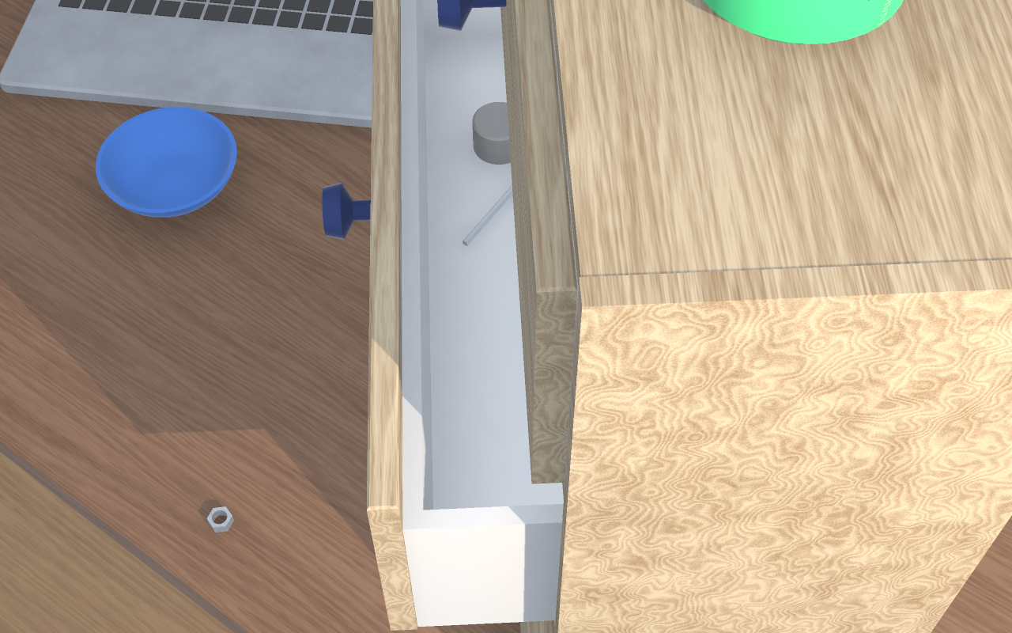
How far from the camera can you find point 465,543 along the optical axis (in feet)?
1.746

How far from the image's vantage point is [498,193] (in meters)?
0.740

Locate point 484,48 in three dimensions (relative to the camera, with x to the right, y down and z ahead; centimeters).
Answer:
(-1.3, -16.1, 80.5)

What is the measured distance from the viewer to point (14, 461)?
841 millimetres

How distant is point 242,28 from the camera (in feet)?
3.315

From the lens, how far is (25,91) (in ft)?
3.225

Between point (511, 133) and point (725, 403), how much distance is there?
0.184 metres

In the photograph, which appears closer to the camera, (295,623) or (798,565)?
(798,565)

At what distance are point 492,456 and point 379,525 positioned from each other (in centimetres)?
14.3

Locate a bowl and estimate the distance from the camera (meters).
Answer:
(167, 161), 0.945 meters

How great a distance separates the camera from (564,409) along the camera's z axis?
1.461 ft

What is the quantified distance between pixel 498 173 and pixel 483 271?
68 mm

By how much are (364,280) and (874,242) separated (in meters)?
0.546

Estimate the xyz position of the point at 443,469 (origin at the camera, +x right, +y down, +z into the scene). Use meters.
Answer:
(-0.030, 0.074, 0.643)

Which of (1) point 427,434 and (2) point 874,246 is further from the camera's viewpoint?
(1) point 427,434

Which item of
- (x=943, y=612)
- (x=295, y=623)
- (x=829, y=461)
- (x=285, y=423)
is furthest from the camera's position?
(x=285, y=423)

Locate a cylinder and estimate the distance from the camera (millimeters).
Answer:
(492, 134), 736 millimeters

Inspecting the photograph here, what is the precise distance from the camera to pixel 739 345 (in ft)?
1.279

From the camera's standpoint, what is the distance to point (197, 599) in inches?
30.73
